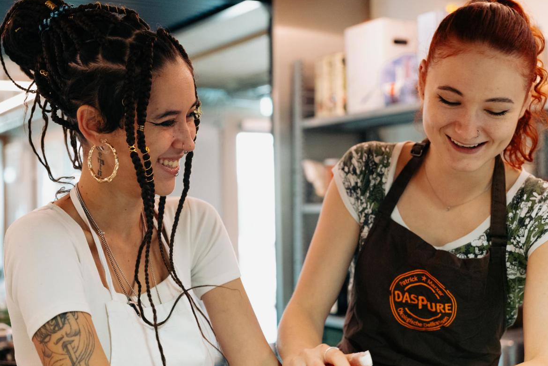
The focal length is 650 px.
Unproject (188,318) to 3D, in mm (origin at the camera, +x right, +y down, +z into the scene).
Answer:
(-178, 279, 1341)

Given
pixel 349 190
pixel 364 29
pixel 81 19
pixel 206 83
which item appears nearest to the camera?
pixel 81 19

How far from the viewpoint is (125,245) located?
1357mm

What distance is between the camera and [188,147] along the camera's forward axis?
4.21 feet

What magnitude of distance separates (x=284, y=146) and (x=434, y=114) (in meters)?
1.78

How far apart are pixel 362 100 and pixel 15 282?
1.85m

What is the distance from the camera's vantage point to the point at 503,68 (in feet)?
4.17

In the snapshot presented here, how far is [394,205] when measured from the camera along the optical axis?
4.93 ft

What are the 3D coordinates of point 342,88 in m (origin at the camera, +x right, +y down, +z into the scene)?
(0.30, -0.42, 2.86)

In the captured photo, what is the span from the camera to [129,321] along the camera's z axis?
1247 millimetres

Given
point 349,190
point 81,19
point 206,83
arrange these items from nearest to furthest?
point 81,19 → point 349,190 → point 206,83

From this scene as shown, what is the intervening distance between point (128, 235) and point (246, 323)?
33cm

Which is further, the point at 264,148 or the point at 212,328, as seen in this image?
the point at 264,148

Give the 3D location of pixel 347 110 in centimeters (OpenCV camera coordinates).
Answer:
(32, -31, 281)

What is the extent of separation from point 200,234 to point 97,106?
38cm

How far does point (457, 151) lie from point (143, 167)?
0.64 meters

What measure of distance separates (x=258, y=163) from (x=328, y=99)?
182cm

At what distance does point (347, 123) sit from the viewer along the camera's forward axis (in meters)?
2.89

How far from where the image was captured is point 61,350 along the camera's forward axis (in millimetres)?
1104

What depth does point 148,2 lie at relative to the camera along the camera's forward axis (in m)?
3.04

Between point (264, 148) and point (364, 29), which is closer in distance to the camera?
point (364, 29)

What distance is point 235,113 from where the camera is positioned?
180 inches

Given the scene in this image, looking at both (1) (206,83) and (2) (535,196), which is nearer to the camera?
(2) (535,196)
